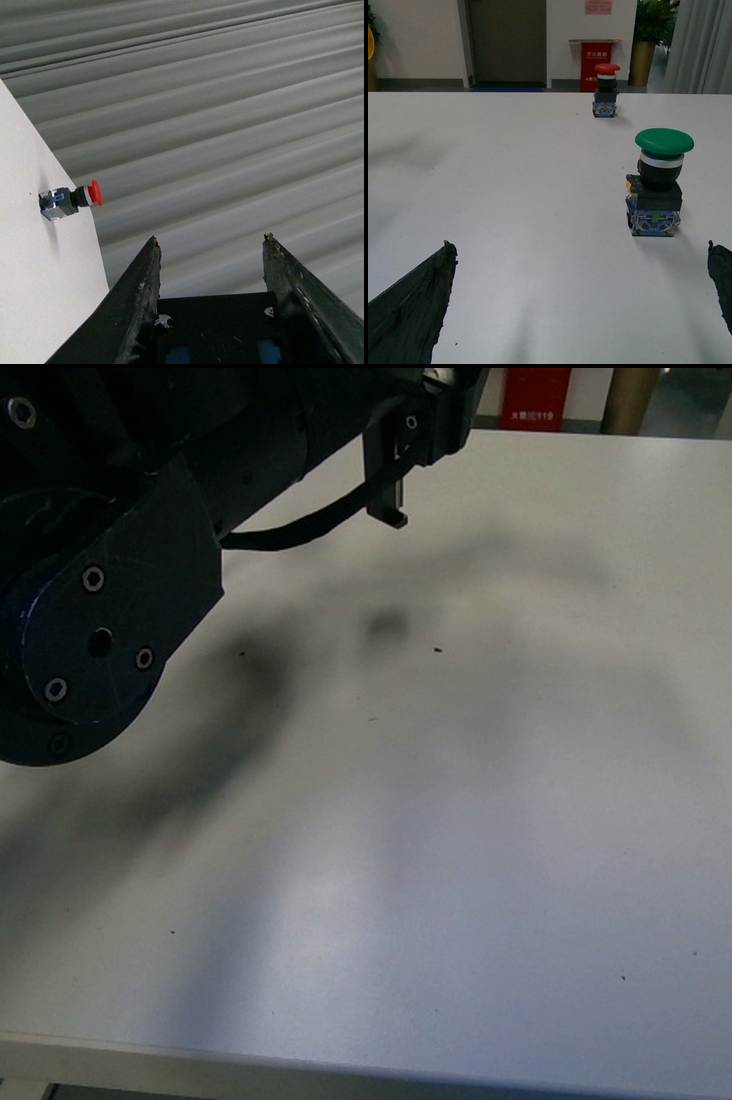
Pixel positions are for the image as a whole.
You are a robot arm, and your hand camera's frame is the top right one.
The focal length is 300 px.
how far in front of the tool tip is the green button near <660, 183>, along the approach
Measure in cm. 10.9 cm
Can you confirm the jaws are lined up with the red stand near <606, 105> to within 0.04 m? no
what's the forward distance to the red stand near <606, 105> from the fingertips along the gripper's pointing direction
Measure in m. 0.394 m
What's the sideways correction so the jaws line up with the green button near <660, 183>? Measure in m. 0.067 m right
